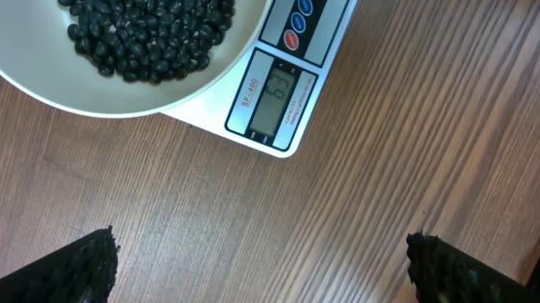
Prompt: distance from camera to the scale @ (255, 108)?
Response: 250 mm

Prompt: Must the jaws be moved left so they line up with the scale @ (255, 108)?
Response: Yep

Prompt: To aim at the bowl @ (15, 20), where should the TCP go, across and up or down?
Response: Left: 150 mm, up: 53 mm

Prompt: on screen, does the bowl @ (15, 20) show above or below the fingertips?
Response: Above

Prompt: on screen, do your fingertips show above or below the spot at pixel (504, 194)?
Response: Below

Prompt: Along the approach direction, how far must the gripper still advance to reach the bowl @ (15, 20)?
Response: 124 mm

